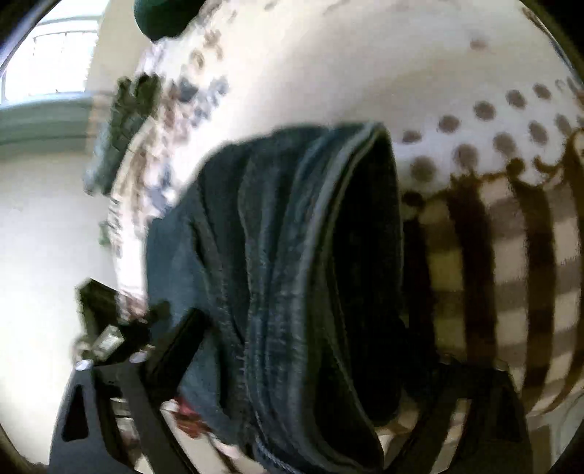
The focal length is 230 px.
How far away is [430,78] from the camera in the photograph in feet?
0.235

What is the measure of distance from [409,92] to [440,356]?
0.130 metres

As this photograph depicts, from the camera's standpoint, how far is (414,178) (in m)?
0.087

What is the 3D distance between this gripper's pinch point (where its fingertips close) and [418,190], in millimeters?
94

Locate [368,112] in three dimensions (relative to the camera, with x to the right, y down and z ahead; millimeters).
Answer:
(41, -71, 98)

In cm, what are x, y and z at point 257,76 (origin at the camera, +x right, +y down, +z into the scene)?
(-2.9, -15.1, 15.5)

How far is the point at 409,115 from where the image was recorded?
3.30 inches

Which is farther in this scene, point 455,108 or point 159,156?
point 159,156

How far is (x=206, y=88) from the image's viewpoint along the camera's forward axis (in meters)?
0.218

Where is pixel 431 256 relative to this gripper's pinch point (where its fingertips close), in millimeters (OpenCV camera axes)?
(60, -33, -45)

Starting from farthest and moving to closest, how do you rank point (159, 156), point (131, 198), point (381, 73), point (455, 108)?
point (131, 198) > point (159, 156) > point (381, 73) > point (455, 108)

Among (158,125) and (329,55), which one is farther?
(158,125)

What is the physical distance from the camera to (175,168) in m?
0.275

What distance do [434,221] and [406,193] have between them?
0.018 metres

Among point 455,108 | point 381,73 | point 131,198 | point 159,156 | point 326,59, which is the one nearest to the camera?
point 455,108

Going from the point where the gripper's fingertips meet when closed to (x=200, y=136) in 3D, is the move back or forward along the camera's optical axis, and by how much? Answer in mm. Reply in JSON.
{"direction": "forward", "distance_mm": 92}

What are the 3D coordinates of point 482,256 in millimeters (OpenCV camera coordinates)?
(80, 4, 68)

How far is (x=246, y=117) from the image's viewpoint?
165mm

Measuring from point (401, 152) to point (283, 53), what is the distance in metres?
0.136

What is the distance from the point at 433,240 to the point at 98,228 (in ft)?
7.644

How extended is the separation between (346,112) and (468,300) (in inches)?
4.48

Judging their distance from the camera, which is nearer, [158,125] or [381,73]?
[381,73]

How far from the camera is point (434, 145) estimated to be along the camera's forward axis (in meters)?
0.078

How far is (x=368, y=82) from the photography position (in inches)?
3.73

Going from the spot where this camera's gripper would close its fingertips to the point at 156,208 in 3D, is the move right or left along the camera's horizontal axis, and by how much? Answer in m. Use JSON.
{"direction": "left", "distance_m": 0.232}

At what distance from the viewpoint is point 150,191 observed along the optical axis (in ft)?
1.210

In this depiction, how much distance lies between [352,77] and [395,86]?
28 millimetres
